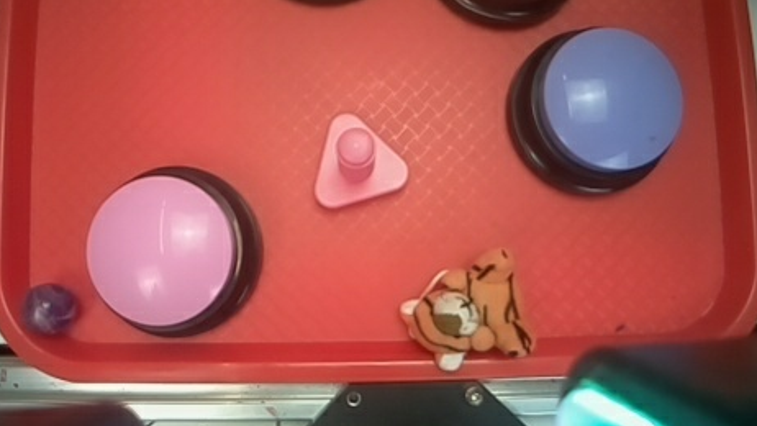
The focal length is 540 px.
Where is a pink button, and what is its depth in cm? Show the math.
Location: (161, 248)
Edge pixels: (107, 303), (212, 198)
Apparent size = √((212 - 107)² + (303 - 198)²) = 148 px
Actual size ≈ 6.8 cm
Distance from the camera = focal length · actual size / apparent size = 540 · 6.8 / 148 = 24.8 cm
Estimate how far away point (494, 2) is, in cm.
27.4
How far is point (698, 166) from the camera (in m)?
0.283
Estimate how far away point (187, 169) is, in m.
0.261
